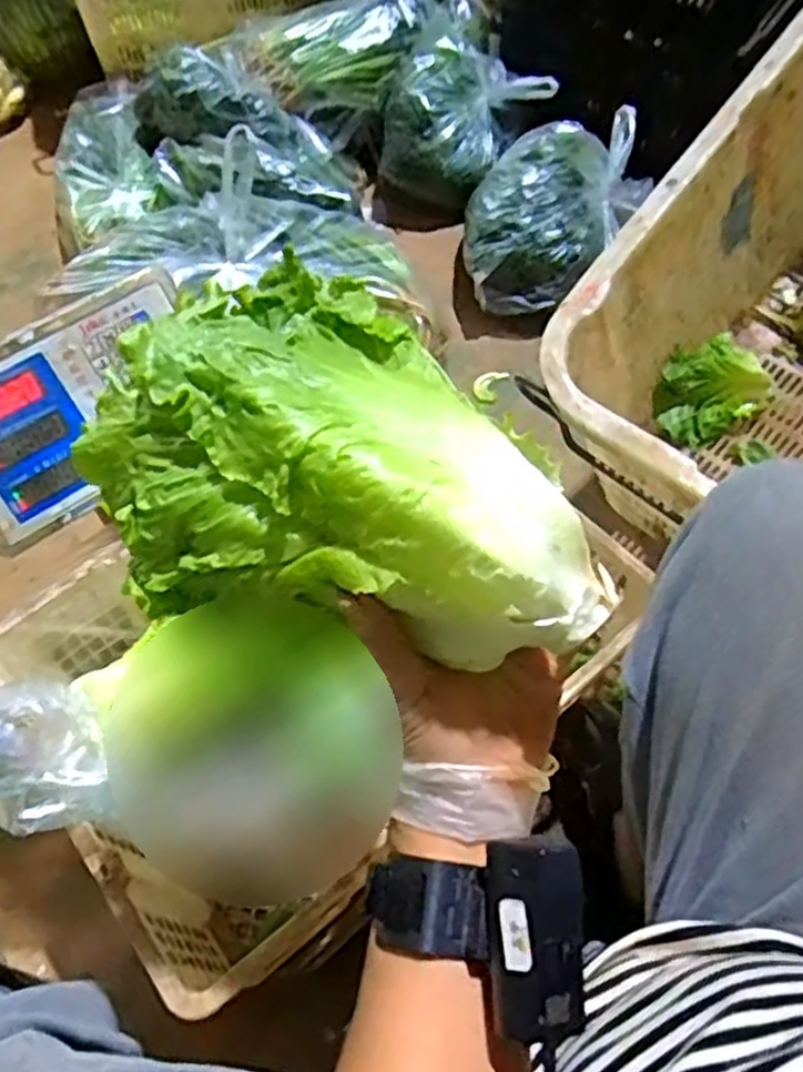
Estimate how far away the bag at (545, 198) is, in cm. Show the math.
Edge pixels: (635, 109), (475, 299)
Physical span ~ 35.1 cm
Span in pixels = sqrt((635 - 475)**2 + (299 - 109)**2) = 248 px
Focal length ~ 800 px
Distance = focal length * physical span / span in pixels = 800 * 35.1 / 248 = 113.2 cm
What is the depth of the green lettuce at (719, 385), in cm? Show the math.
Edge pixels: (654, 421), (760, 363)
Physical span ~ 14.6 cm
Span in pixels = sqrt((760 - 654)**2 + (421 - 363)**2) = 121 px
Distance = focal length * physical span / span in pixels = 800 * 14.6 / 121 = 96.5 cm
